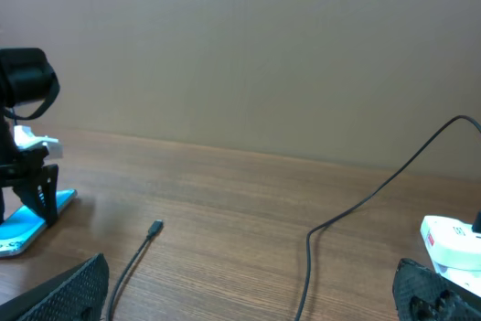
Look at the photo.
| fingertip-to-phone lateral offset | 30 centimeters to the left. |
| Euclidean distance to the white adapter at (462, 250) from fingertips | 31 centimeters. |
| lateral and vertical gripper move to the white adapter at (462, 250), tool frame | 22 centimeters to the right, 14 centimeters down. |
